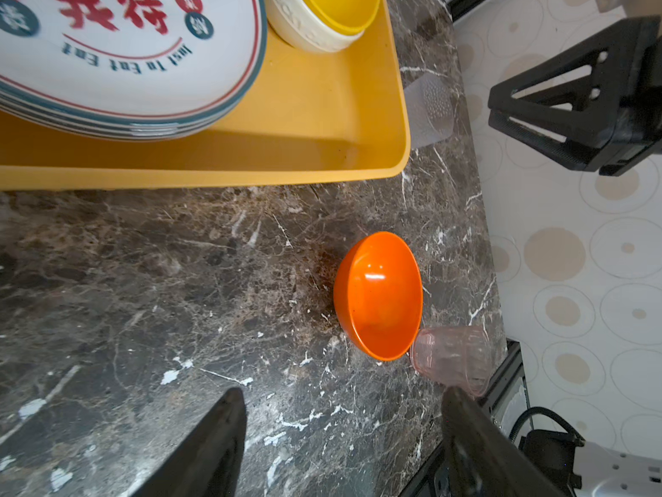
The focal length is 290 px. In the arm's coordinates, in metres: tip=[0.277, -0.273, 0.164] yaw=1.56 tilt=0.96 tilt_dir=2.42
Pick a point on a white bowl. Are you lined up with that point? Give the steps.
White bowl: pixel (297, 24)
Going straight down, the gripper lands at: (191, 352)
Error right in the picture: about 0.041 m
Error up in the picture: about 0.245 m
Picture right, in the arm's axes = (cos(yaw), sin(yaw)) = (cos(1.56), sin(1.56)) = (0.011, 1.000)
Picture up, in the arm's axes = (-sin(yaw), cos(yaw)) = (-1.000, 0.011)
Move = error right * picture right + error up * picture up = 0.041 * (0.011, 1.000) + 0.245 * (-1.000, 0.011) = (-0.245, 0.044) m
Goal = tip + move = (0.277, -0.273) + (-0.245, 0.044) = (0.032, -0.229) m
Length of the move = sqrt((-0.245)^2 + 0.044^2) = 0.249 m
Lined up (within 0.02 m)? 0.249 >= 0.02, so no
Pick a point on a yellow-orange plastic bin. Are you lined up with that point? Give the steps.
Yellow-orange plastic bin: pixel (317, 124)
Going straight down, the gripper lands at: (191, 352)
Error right in the picture: about 0.102 m
Error up in the picture: about 0.207 m
Picture right, in the arm's axes = (cos(yaw), sin(yaw)) = (cos(1.56), sin(1.56)) = (0.011, 1.000)
Picture up, in the arm's axes = (-sin(yaw), cos(yaw)) = (-1.000, 0.011)
Move = error right * picture right + error up * picture up = 0.102 * (0.011, 1.000) + 0.207 * (-1.000, 0.011) = (-0.206, 0.104) m
Goal = tip + move = (0.277, -0.273) + (-0.206, 0.104) = (0.071, -0.169) m
Length of the move = sqrt((-0.206)^2 + 0.104^2) = 0.231 m
Lined up (within 0.02 m)? 0.231 >= 0.02, so no
